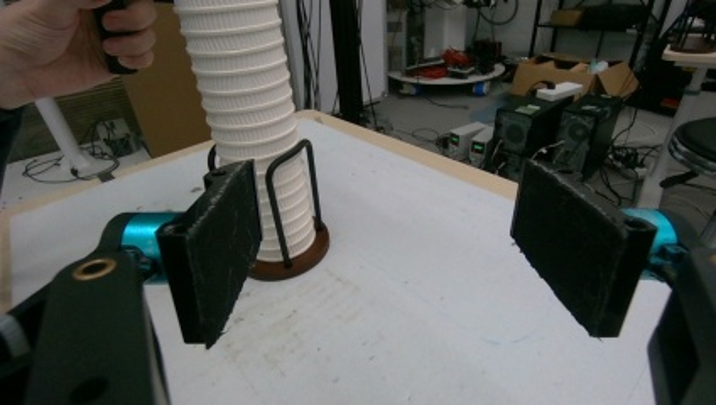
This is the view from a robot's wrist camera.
### Give me the depth of the surface at (404, 274). No need to be exact. Tell me briefly.
The surface at (404, 274) sits about 36 cm away.

### How far does the camera sit from the surface at (105, 142)? No need to be exact. Tell me briefly.
Somewhere near 201 cm.

### depth from camera for the holder located at (291, 210)
No need to be exact. Tell me briefly.
35 cm from the camera.

